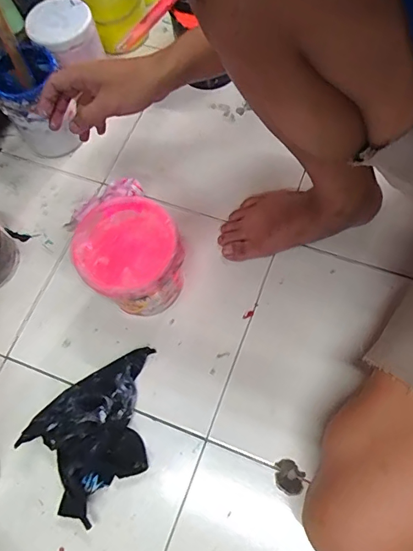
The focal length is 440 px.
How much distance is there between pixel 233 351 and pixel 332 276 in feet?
0.590

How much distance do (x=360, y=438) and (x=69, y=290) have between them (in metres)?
0.441

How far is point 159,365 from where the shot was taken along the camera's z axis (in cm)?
59.3

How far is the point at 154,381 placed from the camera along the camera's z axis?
0.582 m

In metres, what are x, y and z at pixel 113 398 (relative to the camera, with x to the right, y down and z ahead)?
(-0.118, 0.156, 0.560)

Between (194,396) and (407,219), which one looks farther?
(407,219)

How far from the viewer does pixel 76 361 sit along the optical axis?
59.8 cm

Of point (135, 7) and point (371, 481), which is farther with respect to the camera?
point (135, 7)

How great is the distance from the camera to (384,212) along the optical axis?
0.639 metres

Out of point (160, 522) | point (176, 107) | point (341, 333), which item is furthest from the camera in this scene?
point (176, 107)

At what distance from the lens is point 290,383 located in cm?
57.6

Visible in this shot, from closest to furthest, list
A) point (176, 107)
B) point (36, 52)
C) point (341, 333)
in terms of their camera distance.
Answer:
point (341, 333) → point (36, 52) → point (176, 107)

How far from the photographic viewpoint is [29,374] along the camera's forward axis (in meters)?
0.605

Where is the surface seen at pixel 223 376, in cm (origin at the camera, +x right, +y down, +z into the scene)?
(2.3, 13.4, 57.9)

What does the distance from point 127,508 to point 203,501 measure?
9.3 cm

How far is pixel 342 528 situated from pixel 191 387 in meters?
0.257

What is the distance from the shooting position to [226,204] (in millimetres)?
706

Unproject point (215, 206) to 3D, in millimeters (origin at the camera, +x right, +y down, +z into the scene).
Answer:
(15, -111, 702)

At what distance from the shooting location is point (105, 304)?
637 mm

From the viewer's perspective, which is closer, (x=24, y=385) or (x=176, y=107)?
(x=24, y=385)

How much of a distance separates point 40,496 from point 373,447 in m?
0.403

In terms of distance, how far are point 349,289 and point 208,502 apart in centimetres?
33.3

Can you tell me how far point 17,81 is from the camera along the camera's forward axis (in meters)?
0.653
